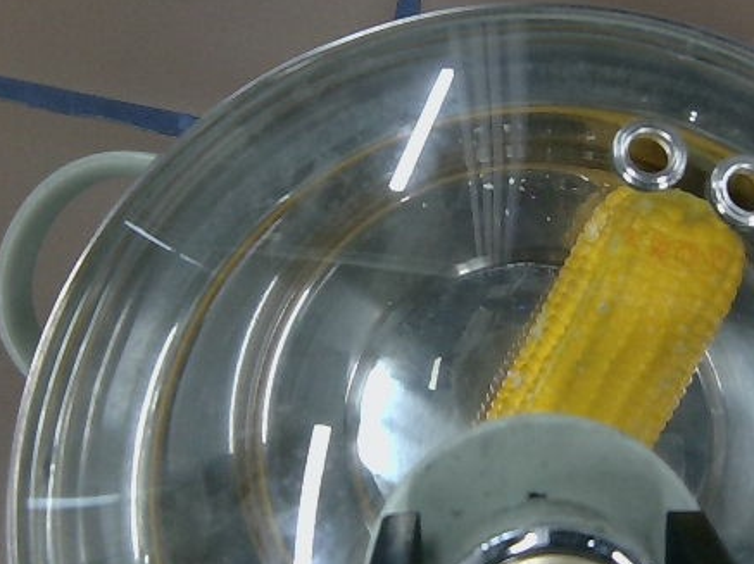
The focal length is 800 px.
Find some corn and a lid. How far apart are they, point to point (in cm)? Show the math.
Corn: at (635, 302), depth ≈ 22.6 cm
Lid: at (271, 371), depth ≈ 26.3 cm
Offset in the image plane ≈ 11.5 cm
Depth offset = 26.3 − 22.6 = 3.7 cm
Distance = √(offset in the image plane² + depth offset²) = √(11.5² + 3.7²) = 12.1 cm
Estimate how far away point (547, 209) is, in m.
0.27
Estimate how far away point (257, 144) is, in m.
0.21
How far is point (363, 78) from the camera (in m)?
0.21
